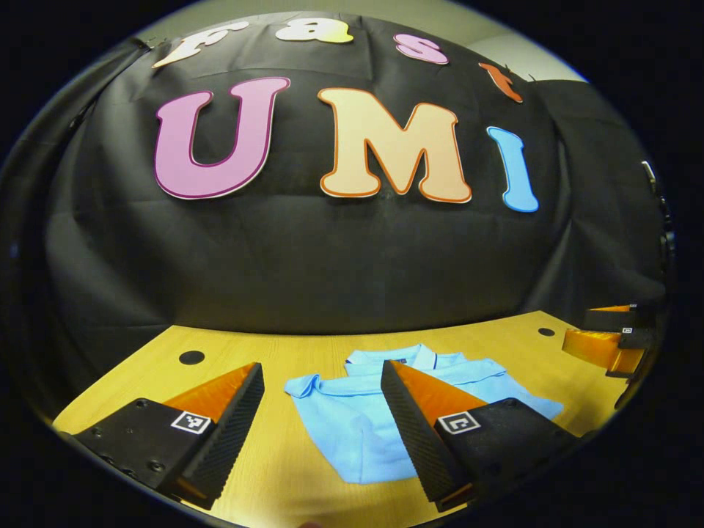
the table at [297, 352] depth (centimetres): 40.9
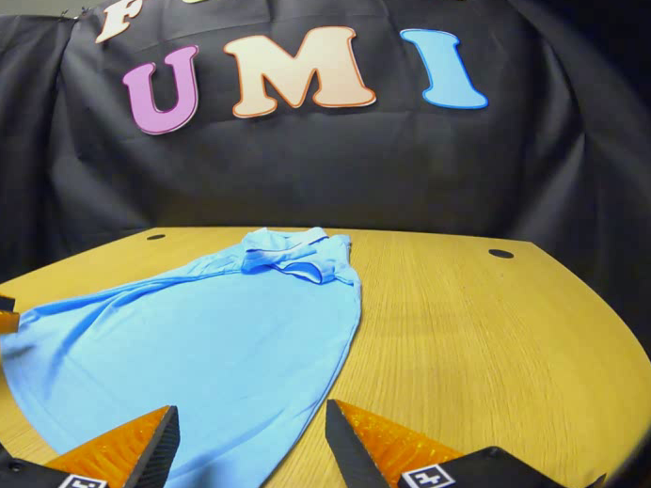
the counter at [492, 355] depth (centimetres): 23.9
